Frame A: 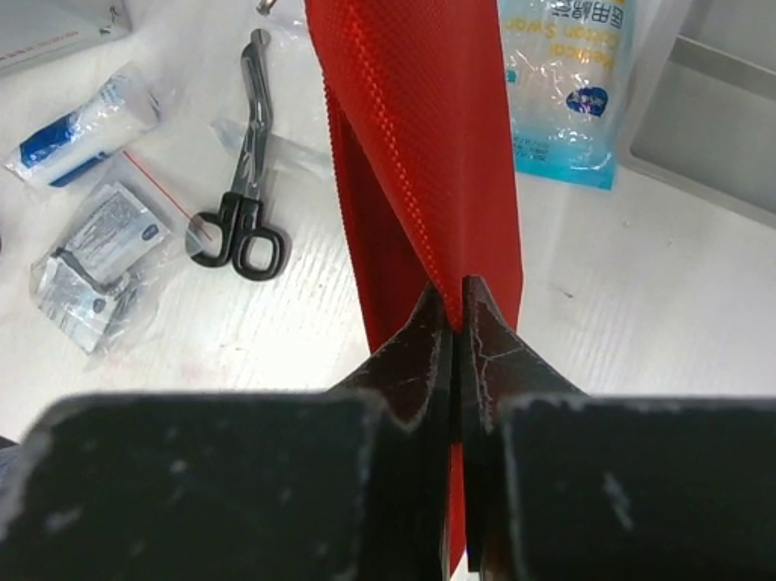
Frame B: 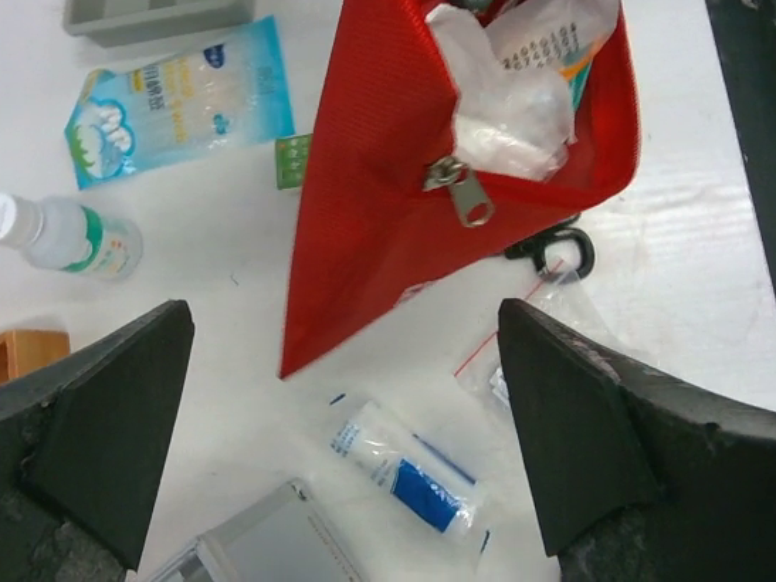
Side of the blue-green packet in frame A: right.
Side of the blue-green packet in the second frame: left.
